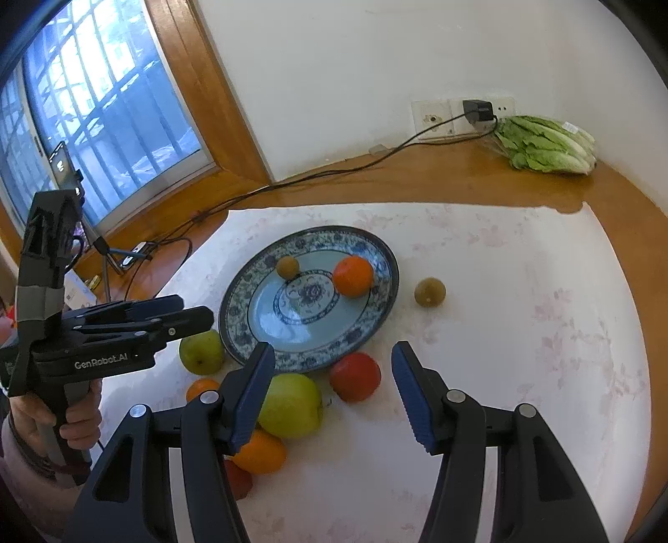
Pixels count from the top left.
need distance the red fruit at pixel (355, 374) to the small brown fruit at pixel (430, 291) 86 mm
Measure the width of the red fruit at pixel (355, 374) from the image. 31 mm
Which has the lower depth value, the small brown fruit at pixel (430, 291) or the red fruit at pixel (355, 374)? the red fruit
